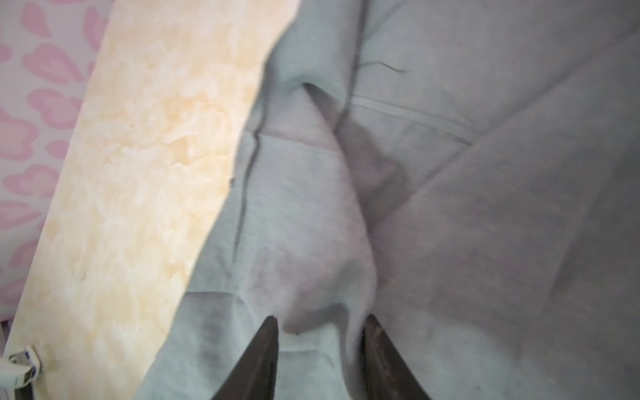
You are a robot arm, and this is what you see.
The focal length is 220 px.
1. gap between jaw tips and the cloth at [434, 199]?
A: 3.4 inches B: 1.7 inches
A: 3.4 inches
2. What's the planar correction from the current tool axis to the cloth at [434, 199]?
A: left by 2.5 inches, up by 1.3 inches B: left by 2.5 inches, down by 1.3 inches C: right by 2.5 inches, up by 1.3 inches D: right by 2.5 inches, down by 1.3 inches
C: right by 2.5 inches, up by 1.3 inches
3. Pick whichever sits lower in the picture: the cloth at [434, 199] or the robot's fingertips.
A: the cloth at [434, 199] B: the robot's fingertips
B: the robot's fingertips
